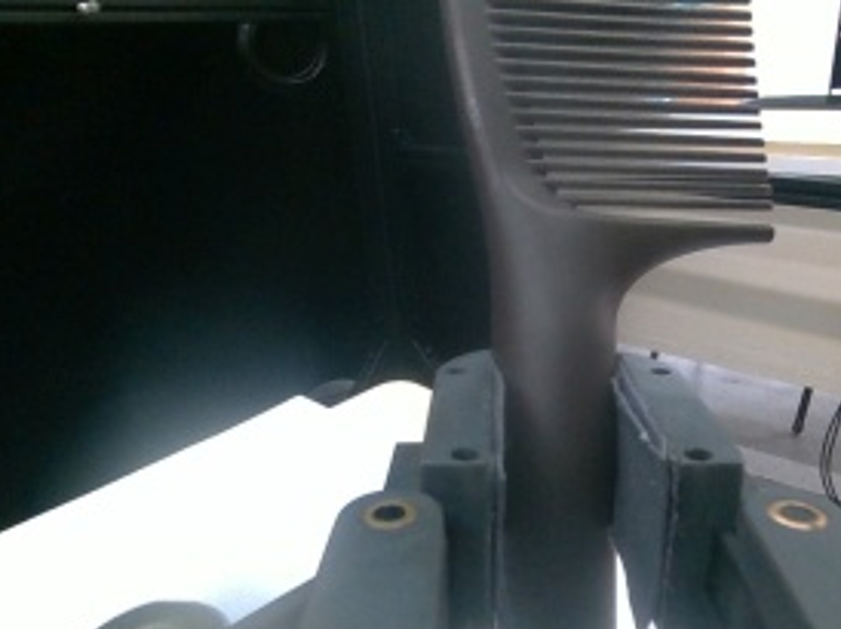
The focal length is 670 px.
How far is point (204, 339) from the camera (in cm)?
131.4
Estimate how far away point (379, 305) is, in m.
1.574
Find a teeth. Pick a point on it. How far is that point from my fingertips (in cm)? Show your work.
Where the fingertips would meet: pixel (546, 406), depth ≈ 11.2 cm
Teeth: pixel (627, 69), depth ≈ 8.3 cm
Forward = object depth − fingertip depth = 8.3 − 11.2 = -2.9 cm
Right of the fingertips ≈ 0.8 cm
Down from the fingertips ≈ -4.4 cm
Distance = √(forward² + right² + down²) = √((-2.9)² + 0.8² + (-4.4)²) = 5.3 cm
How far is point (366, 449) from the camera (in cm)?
47.9
